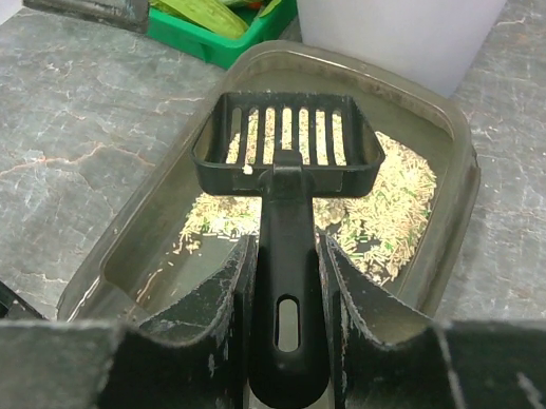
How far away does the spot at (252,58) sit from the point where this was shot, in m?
0.368m
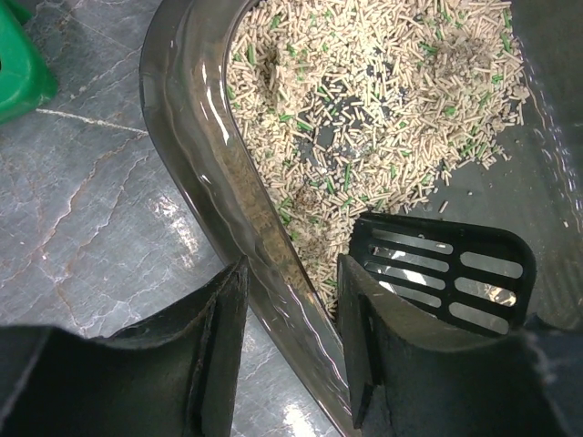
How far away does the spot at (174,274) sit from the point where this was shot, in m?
0.233m
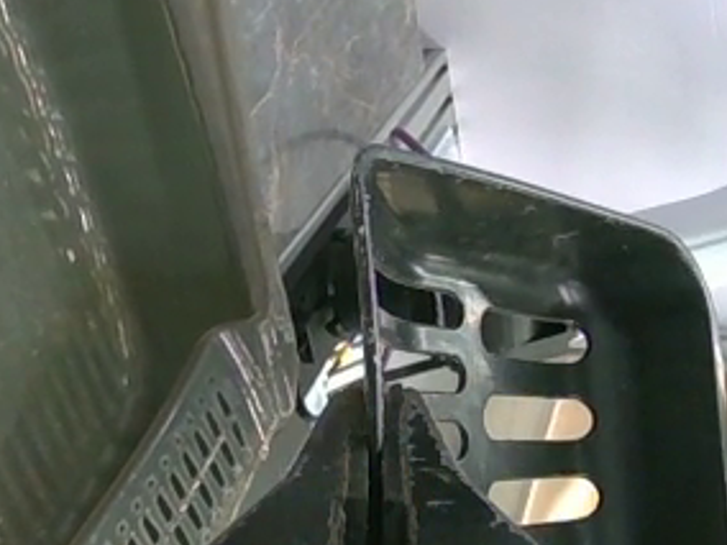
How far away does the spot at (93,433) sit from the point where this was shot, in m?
0.422m
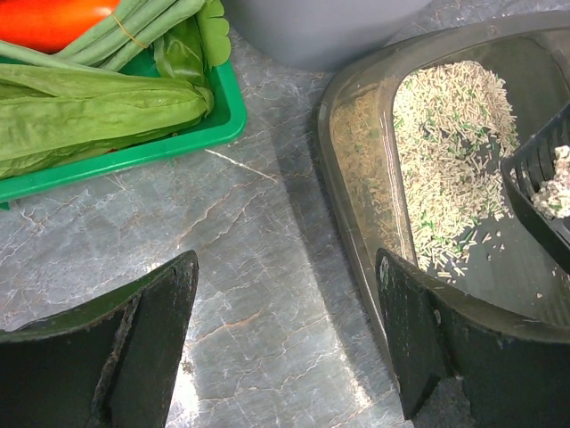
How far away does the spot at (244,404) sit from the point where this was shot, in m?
0.294m
